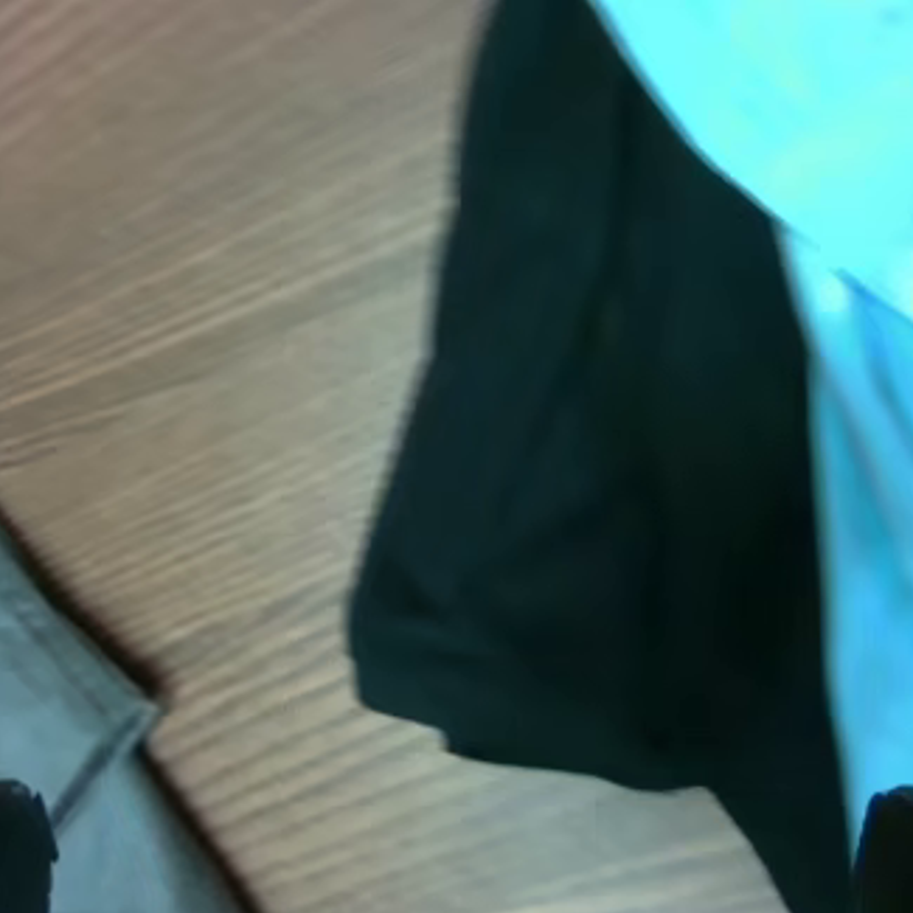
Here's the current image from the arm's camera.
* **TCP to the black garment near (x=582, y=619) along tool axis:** 0.157 metres
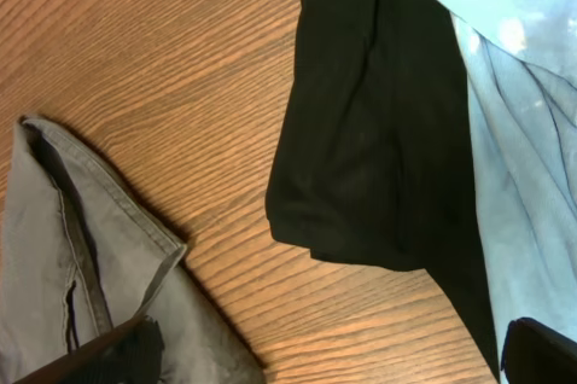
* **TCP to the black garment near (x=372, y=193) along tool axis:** 0.163 metres
